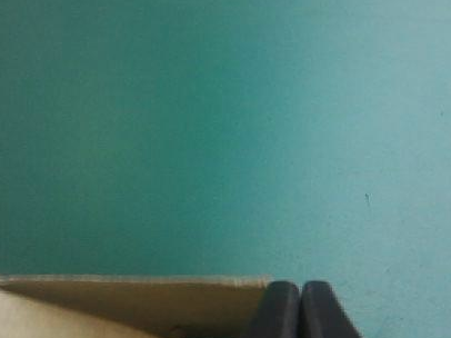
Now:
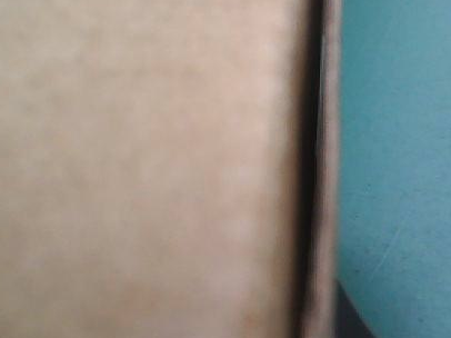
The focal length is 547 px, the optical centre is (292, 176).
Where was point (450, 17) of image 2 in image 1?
[303, 160]
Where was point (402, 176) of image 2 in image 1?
[272, 263]
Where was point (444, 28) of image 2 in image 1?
[299, 167]
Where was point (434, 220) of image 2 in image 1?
hidden
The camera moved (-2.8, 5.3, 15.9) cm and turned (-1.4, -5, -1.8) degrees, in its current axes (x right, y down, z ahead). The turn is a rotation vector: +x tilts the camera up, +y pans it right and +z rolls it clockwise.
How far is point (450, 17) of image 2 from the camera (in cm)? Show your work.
In image 1: (303, 160)
Lens distortion: small
Without the rotation = (303, 160) rotated by (1.4, 5, 1.8) degrees = (352, 148)
Parallax in y = 148 − 17 = 131 px
Pixels from centre = 148 − 176 = -28 px
Depth = (focal length × move down − pixels from centre × move ahead) / parallax = (547 × 5.3 − (-28) × 15.9) / 131 = (2899.1 − (-445.2)) / 131 = 3344.3 / 131 = 25.5 cm
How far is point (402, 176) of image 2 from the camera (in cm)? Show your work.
In image 1: (272, 263)
Lens distortion: small
Without the rotation = (272, 263) rotated by (1.4, 5, 1.8) degrees = (317, 249)
Parallax in x = 317 − 402 = -85 px
Pixels from centre = 317 − 292 = 25 px
Depth = (focal length × move right − pixels from centre × move ahead) / parallax = (547 × (-2.8) − 25 × 15.9) / (-85) = (-1531.6 − 397.5) / (-85) = -1929.1 / (-85) = 22.7 cm
